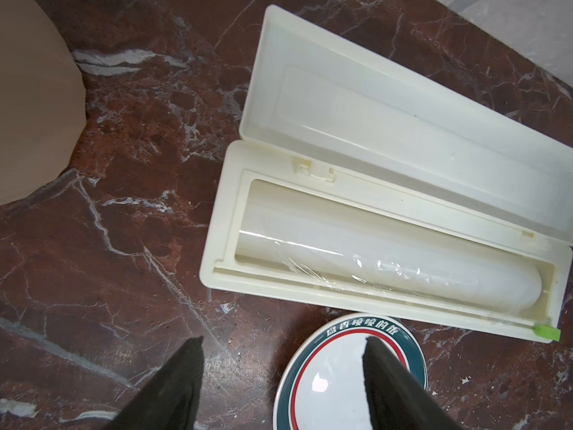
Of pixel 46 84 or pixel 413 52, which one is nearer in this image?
pixel 46 84

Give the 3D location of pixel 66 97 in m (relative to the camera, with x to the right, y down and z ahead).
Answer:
(-0.153, -0.076, 0.163)

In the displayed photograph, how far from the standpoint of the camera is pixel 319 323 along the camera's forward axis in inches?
10.37

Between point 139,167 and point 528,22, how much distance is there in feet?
1.502

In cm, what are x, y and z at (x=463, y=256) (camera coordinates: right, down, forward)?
(15.5, 3.4, 21.4)

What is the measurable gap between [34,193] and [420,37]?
0.398m

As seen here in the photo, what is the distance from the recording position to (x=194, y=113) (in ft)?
0.707

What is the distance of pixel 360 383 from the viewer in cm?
27.6

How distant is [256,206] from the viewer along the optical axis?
0.157 metres

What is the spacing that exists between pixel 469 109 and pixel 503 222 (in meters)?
0.098

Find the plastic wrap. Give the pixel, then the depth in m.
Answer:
(368, 268), 0.184 m

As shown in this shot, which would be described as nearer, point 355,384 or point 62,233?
point 62,233

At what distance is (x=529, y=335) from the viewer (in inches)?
9.18

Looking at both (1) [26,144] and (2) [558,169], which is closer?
(1) [26,144]

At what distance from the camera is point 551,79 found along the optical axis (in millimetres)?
324

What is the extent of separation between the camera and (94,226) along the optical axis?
0.202 metres

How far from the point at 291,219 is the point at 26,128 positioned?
0.158 meters

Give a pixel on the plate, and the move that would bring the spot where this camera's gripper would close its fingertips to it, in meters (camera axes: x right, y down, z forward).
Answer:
(327, 394), offset (0.046, 0.134, 0.170)

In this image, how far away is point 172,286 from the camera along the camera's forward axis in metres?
0.221
